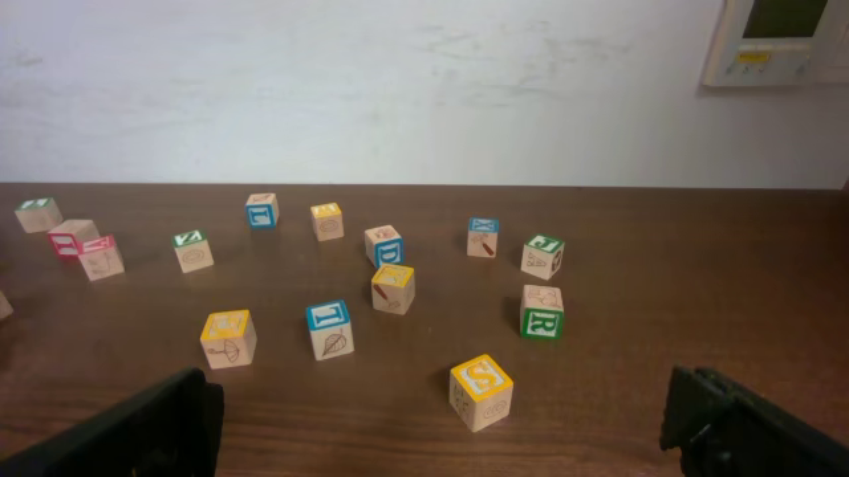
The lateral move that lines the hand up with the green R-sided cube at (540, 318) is nine centimetres right.
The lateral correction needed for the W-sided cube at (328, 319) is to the left.
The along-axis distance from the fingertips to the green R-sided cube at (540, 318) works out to twenty-one centimetres.
